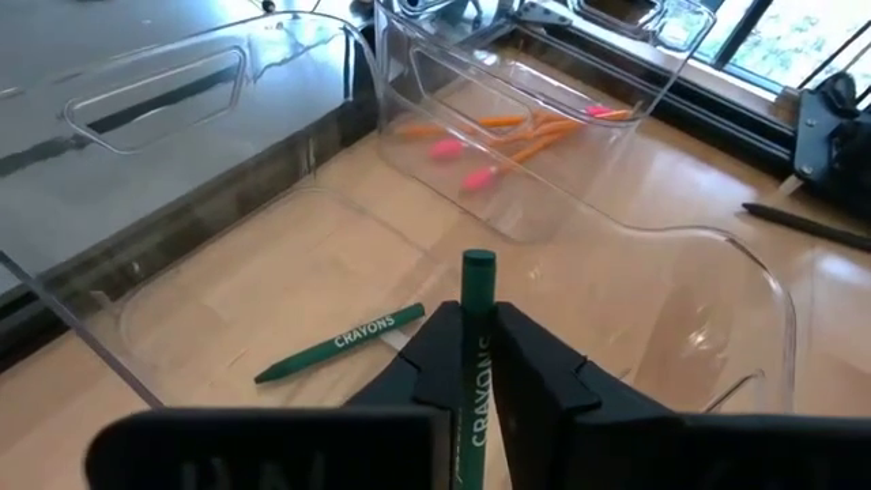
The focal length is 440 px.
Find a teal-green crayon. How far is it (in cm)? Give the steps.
Location: (358, 335)
Edges: (255, 382), (423, 307)
Apparent size = sqrt((423 - 255)**2 + (382 - 307)**2) = 184 px
Actual size ~ 9.1 cm
Distance = focal length * actual size / apparent size = 440 * 9.1 / 184 = 21.8 cm
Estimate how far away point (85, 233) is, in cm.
21.3
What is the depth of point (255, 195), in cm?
26.9
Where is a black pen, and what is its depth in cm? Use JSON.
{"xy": [766, 213], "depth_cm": 36.6}
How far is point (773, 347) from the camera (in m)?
0.280
